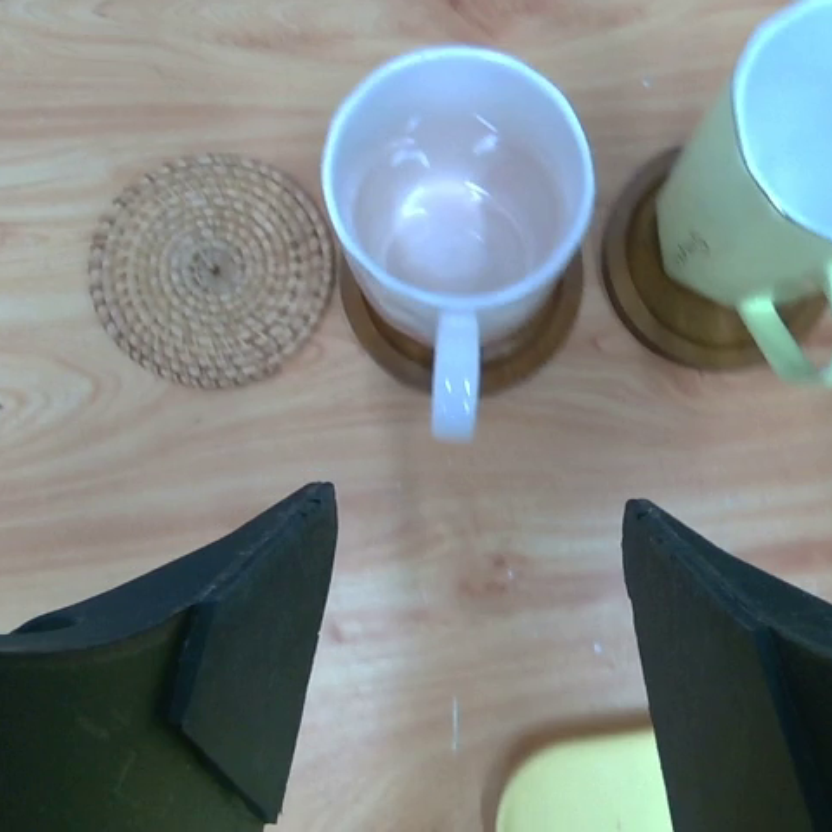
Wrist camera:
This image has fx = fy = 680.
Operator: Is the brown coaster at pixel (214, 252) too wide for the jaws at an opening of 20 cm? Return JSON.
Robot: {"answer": false}
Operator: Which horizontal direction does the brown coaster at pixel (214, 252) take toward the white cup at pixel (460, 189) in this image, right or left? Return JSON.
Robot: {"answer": "right"}
